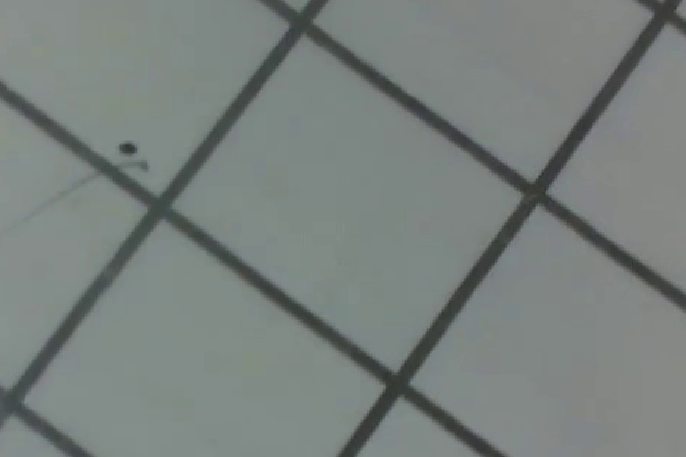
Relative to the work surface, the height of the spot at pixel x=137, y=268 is 0.000m.
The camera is 0.210m above the work surface.
